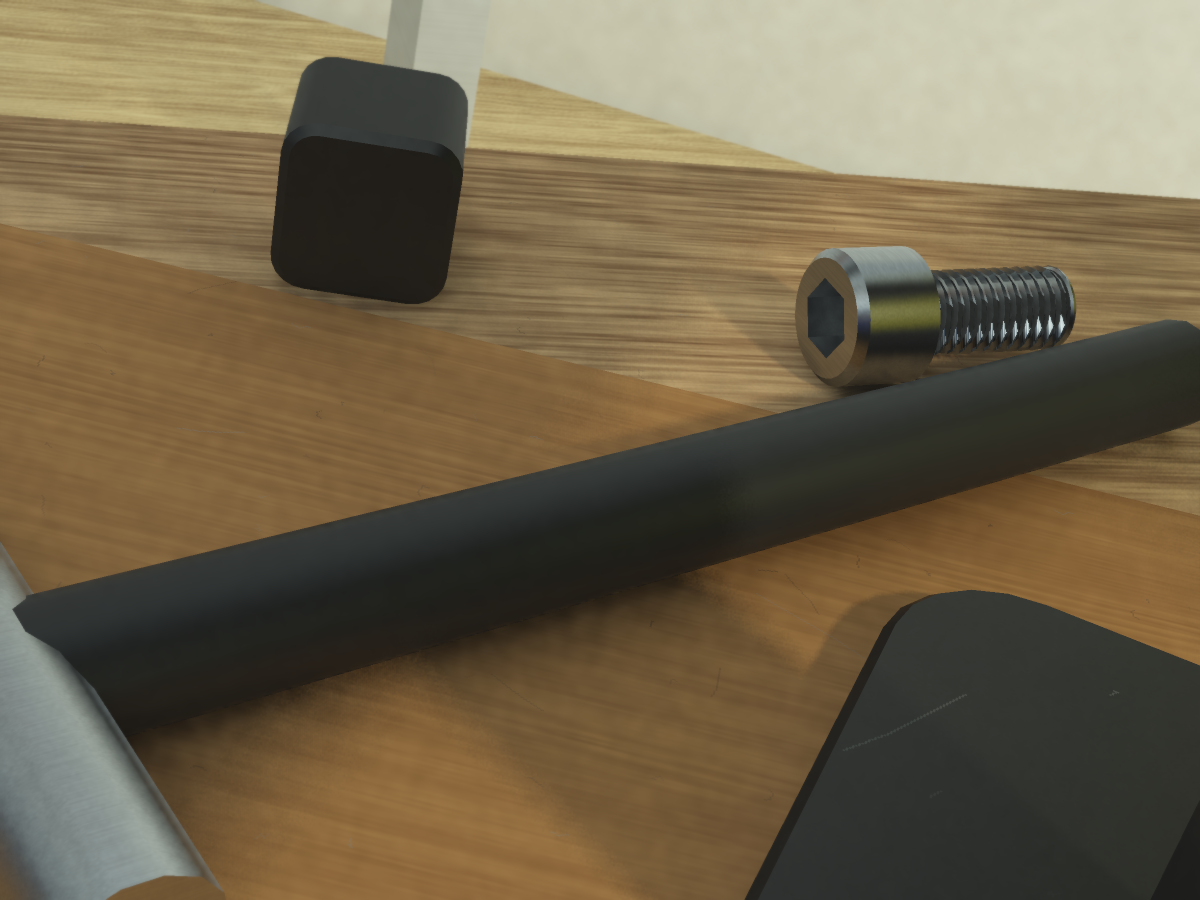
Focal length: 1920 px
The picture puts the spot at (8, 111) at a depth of 2.354 m.
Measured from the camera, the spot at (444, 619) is 0.319 m away.
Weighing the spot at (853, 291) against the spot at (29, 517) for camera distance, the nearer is the spot at (29, 517).
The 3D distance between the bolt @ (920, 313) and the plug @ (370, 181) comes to 0.123 m.
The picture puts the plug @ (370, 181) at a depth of 0.410 m.
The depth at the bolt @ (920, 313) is 0.419 m.
